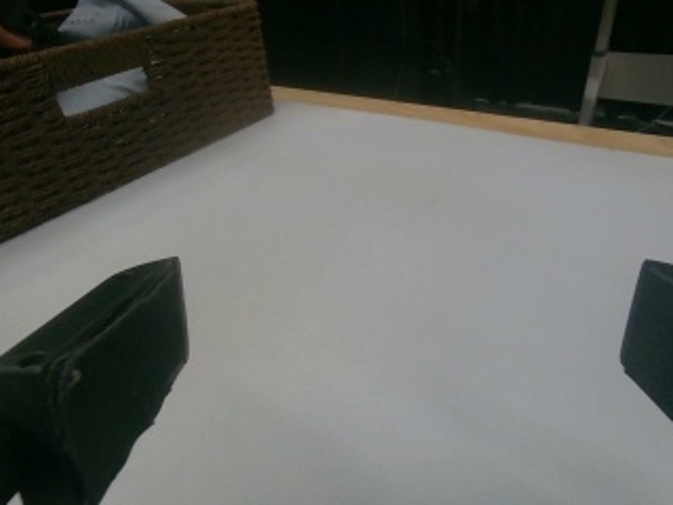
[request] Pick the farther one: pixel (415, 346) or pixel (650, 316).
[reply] Pixel (415, 346).
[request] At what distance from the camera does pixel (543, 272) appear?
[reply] Approx. 26.7 cm.
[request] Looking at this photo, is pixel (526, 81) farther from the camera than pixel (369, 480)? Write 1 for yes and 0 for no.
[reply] 1
